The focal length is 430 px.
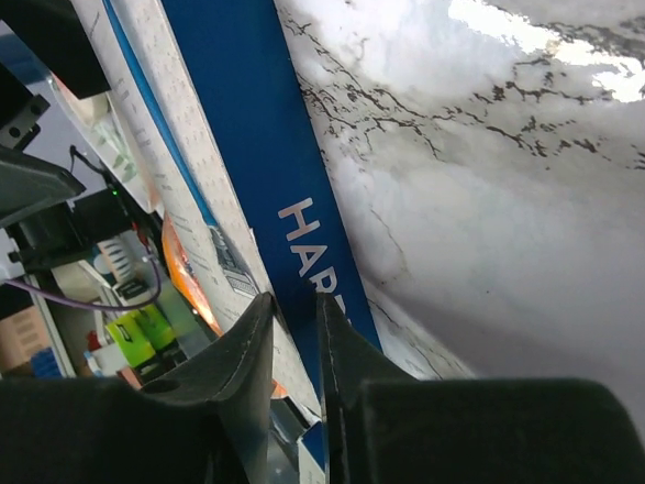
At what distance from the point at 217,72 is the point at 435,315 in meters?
0.095

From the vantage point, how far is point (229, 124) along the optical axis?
0.123 m

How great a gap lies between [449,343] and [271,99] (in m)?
0.092

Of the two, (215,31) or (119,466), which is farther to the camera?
(215,31)

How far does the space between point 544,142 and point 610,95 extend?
0.54 inches

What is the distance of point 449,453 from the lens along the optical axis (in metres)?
0.030

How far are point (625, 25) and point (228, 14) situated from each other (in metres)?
0.095

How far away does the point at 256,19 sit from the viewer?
12.4 centimetres

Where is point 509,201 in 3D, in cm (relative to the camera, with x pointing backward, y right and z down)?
(-9.3, 4.0, -0.9)

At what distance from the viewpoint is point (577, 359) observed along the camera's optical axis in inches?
3.78

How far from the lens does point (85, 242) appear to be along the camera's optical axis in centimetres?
53.6

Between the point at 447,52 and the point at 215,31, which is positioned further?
the point at 215,31

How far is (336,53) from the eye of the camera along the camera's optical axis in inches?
4.55

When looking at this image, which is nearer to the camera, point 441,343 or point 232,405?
point 232,405

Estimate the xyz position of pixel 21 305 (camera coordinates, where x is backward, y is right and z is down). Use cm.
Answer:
(-246.6, -176.4, 37.0)

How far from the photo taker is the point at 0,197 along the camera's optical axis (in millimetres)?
177

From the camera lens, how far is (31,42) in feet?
0.738

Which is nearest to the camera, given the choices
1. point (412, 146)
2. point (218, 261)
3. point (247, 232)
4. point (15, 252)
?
point (412, 146)

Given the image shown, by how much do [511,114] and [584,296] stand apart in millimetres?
40

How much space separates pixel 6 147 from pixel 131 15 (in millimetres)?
83

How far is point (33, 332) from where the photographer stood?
91.00 inches

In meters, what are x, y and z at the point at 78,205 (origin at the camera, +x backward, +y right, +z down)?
(-0.535, -0.307, -0.046)

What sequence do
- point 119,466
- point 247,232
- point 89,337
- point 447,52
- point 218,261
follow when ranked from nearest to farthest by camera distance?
point 119,466, point 447,52, point 247,232, point 218,261, point 89,337
